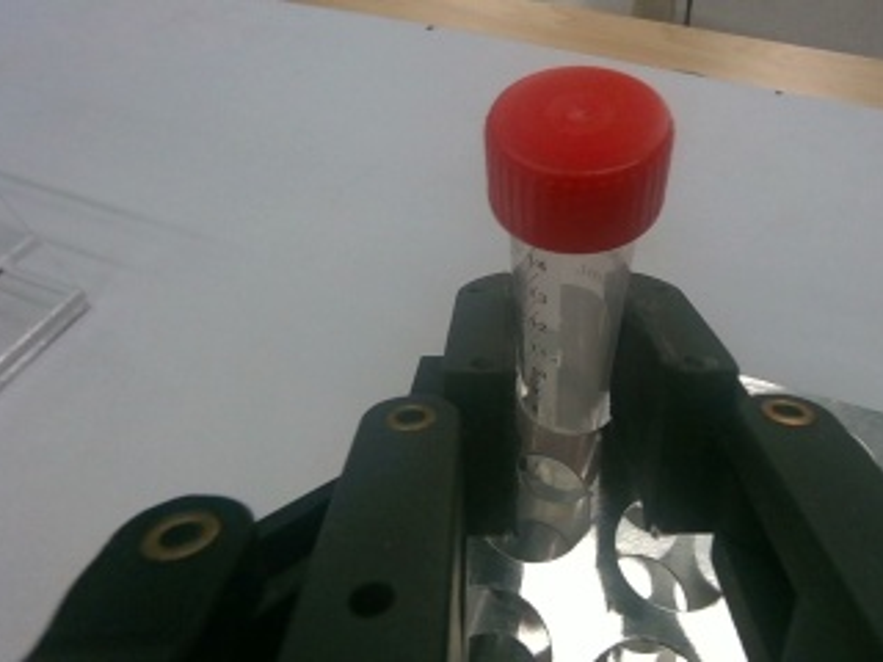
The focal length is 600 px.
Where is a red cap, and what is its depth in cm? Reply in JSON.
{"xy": [575, 122], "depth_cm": 5.9}
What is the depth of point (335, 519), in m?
0.06
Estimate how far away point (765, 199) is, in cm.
26.4
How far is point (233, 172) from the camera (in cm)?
26.9
